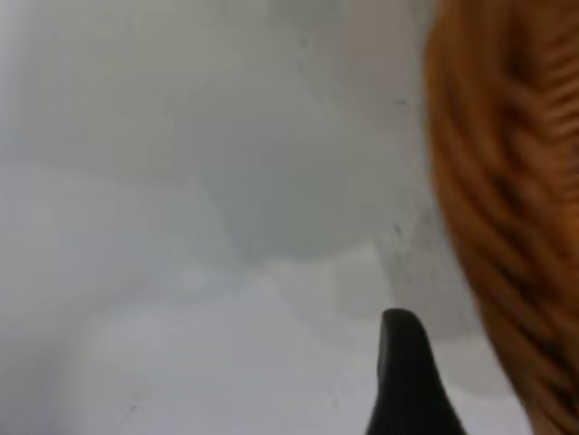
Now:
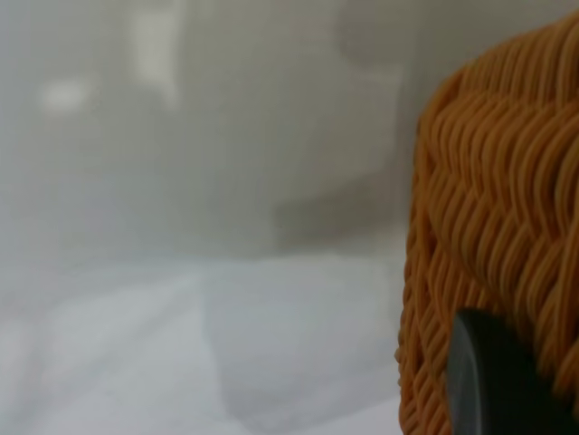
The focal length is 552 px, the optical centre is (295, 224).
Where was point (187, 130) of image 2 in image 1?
out of view
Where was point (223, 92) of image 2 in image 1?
out of view
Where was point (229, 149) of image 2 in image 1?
out of view
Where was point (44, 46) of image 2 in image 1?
out of view
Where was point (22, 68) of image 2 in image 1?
out of view
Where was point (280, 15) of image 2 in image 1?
out of view
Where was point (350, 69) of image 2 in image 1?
out of view
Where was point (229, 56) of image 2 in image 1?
out of view
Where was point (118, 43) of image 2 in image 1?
out of view
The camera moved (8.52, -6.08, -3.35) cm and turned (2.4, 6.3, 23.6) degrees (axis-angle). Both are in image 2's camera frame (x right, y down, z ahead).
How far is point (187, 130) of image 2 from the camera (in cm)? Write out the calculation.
In image 1: out of view, so can't triangulate
Depth by eye ≈ 21.1 cm
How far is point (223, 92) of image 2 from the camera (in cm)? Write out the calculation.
In image 1: out of view, so can't triangulate
Depth by eye ≈ 21.3 cm
